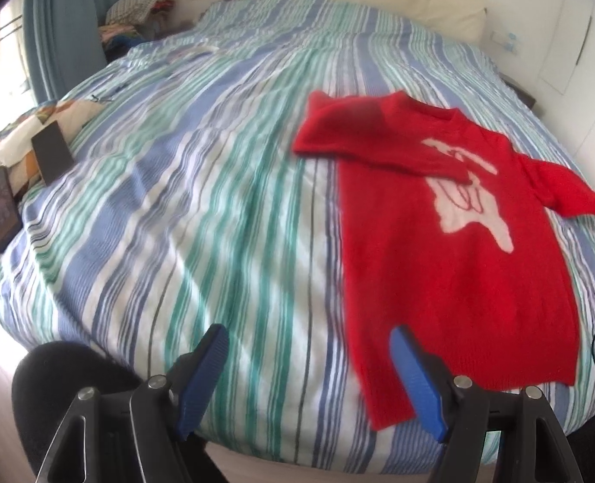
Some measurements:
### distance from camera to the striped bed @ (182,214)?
24.0 cm

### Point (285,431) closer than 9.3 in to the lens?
yep

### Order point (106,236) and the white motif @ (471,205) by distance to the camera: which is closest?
point (106,236)

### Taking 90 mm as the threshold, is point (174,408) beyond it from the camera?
nope

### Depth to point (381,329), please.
18.0 cm

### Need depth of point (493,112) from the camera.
48.7 cm

